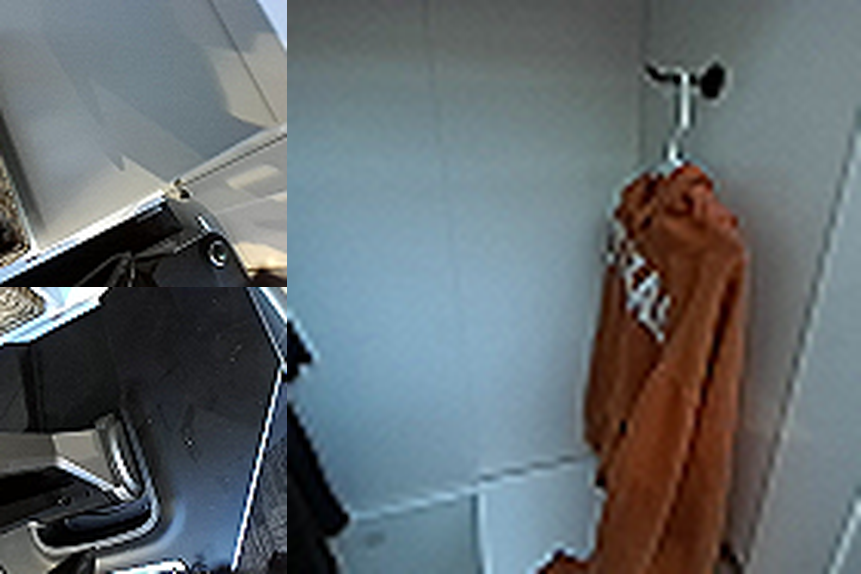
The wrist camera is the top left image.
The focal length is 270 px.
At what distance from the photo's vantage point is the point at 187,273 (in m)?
0.61

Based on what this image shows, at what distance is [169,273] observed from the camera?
23.47 inches

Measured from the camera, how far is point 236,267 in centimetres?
65.8

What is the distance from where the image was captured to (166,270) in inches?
23.52

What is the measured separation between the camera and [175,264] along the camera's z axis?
0.61 m

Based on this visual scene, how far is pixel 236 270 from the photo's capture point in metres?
0.66

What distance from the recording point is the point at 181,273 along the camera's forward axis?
0.60 meters

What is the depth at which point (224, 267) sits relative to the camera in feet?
2.12

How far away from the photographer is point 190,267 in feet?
2.03
